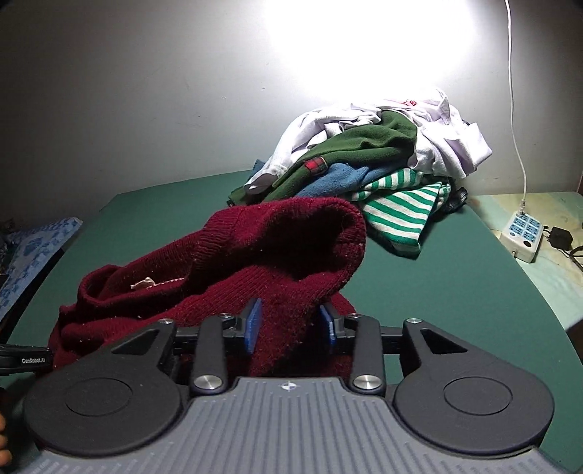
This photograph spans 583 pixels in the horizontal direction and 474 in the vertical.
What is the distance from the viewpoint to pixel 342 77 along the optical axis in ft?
1.627

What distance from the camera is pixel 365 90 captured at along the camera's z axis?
1.675 feet

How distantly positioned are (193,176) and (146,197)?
0.413ft

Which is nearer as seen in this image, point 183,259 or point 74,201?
point 183,259

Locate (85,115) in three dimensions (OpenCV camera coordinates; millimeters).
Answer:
(-514, -312, 496)

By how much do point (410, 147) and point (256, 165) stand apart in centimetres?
30.4

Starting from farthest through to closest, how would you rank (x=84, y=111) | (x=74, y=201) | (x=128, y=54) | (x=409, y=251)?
(x=74, y=201) → (x=84, y=111) → (x=128, y=54) → (x=409, y=251)

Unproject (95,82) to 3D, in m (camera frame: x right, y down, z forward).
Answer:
(-0.463, -0.374, 0.453)

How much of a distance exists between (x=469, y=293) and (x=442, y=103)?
1.063 ft

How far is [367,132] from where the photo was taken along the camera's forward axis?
1.190ft

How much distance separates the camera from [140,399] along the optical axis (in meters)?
0.047

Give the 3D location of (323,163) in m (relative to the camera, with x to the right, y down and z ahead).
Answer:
(0.044, -0.093, 0.332)

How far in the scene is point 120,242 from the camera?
430mm

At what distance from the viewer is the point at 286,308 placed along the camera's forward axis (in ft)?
0.412

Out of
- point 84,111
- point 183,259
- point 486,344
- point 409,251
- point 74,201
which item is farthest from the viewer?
point 74,201

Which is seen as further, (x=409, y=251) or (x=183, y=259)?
(x=409, y=251)

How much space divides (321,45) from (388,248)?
0.429 m

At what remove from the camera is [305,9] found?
40.7 cm

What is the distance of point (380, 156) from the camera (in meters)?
0.338

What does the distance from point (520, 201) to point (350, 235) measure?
79.9 centimetres

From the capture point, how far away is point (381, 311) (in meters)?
0.265

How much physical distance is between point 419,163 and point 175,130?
0.511 meters

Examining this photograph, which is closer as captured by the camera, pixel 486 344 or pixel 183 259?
pixel 183 259
